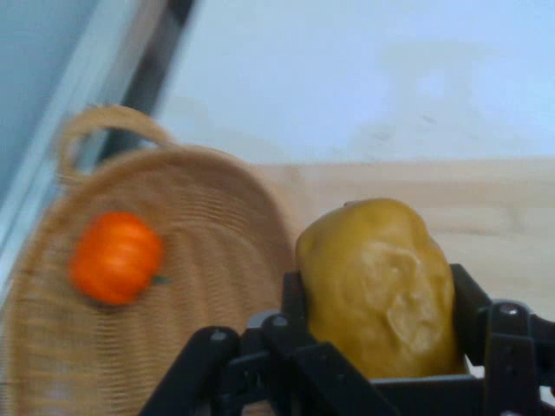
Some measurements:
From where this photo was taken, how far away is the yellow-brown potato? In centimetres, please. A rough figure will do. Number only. 15
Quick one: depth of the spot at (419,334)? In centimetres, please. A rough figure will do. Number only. 15
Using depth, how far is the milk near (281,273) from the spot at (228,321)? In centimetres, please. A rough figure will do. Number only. milk not found
